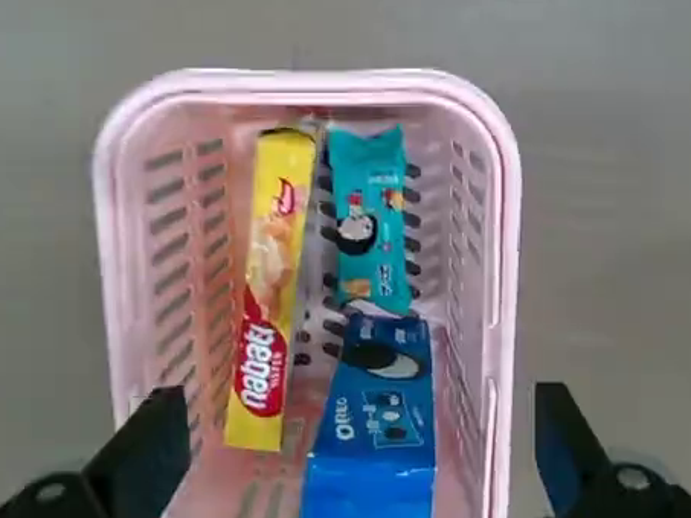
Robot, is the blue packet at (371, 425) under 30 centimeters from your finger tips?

yes

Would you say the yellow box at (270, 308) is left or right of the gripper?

left

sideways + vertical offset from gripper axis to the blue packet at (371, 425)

left by 0.6 centimeters, down by 8.8 centimeters

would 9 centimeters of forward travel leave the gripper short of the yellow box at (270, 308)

yes

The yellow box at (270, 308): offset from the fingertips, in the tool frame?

left by 6.6 centimeters, down by 4.1 centimeters, forward by 18.3 centimeters

